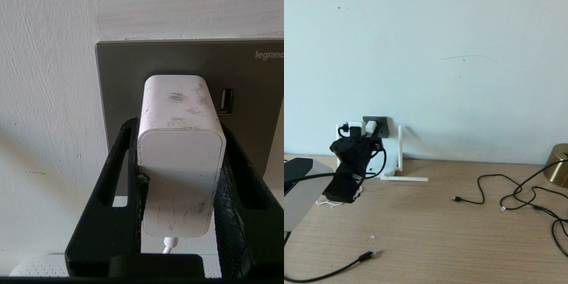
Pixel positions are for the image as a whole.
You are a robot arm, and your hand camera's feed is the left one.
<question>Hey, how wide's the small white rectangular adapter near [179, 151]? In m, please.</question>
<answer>0.03 m</answer>
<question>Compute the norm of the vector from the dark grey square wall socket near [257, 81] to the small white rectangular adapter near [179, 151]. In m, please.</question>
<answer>0.05 m</answer>
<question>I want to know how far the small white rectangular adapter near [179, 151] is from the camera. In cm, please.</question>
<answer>8 cm</answer>
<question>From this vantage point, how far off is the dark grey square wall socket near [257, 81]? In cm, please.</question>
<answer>11 cm</answer>
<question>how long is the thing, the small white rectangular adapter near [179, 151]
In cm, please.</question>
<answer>7 cm</answer>
